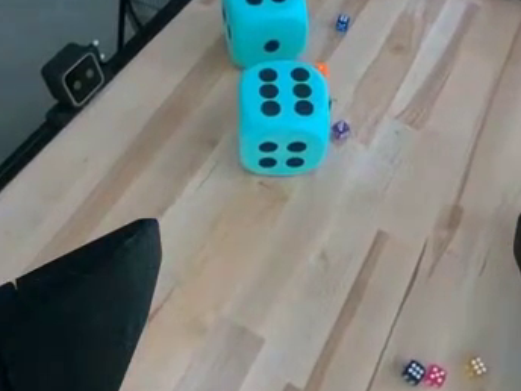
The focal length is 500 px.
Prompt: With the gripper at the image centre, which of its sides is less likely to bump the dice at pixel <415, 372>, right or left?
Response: left

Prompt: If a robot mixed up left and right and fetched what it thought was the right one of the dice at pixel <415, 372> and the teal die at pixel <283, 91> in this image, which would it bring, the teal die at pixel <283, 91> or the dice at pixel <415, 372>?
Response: the teal die

